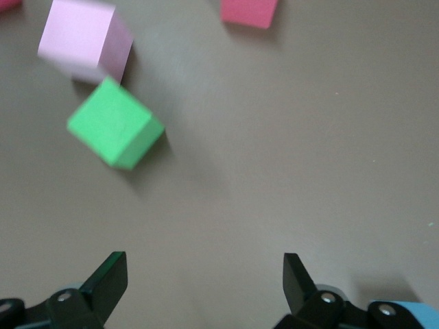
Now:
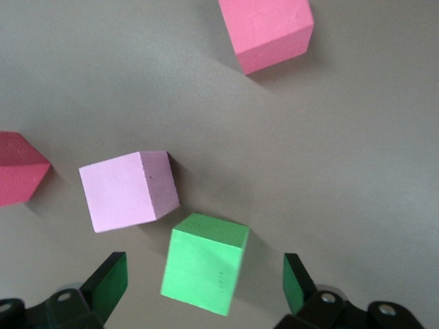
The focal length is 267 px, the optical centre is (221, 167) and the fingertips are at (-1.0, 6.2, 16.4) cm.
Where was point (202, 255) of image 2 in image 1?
[118, 109]
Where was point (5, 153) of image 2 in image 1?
out of view
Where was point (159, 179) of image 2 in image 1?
[116, 50]
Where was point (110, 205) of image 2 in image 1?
[65, 36]
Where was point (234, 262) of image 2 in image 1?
[139, 124]
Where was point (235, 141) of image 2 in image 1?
[190, 61]
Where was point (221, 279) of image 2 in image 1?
[121, 133]
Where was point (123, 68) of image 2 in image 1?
out of view
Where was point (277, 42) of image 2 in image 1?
out of view
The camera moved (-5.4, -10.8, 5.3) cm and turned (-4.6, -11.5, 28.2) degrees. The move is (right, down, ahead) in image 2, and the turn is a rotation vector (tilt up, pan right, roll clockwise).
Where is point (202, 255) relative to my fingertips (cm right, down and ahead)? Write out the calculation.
Same point in image 1: (118, 109)
Lens distortion: small
With the camera's turn undone = (118, 109) rotated by (4.6, 11.5, -28.2) degrees = (154, 132)
Parallax in y = 132 - 255 = -123 px
Pixels from centre = 132 - 167 = -35 px
Depth = (focal length · move down - pixels from centre · move ahead) / parallax = (267 · (-10.8) - (-35) · 5.3) / (-123) = (-2883.6 - (-185.5)) / (-123) = -2698.1 / (-123) = 21.9 cm
Right of the camera = (x - centre x) · depth / focal length = (202 - 221) · 21.9 / 267 = -1.6 cm
Down from the camera = (y - centre y) · depth / focal length = (255 - 167) · 21.9 / 267 = 7.2 cm
From the fingertips = (right, down, depth) - fingertips = (-1.6, 7.2, 21.9) - (-1.0, 6.2, 16.4) = (-0.6, 1.0, 5.5) cm
Would the fingertips close on that exact spot? no
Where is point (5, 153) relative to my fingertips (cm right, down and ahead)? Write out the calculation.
Same point in image 1: out of view, so can't triangulate
Depth ≈ 27.9 cm
Right of the camera ≈ -22.9 cm
Down from the camera ≈ -1.5 cm
From the fingertips = (right, down, depth) - fingertips = (-22.9, -1.5, 27.9) - (-1.0, 6.2, 16.4) = (-21.9, -7.7, 11.5) cm
Would the fingertips close on that exact spot? no
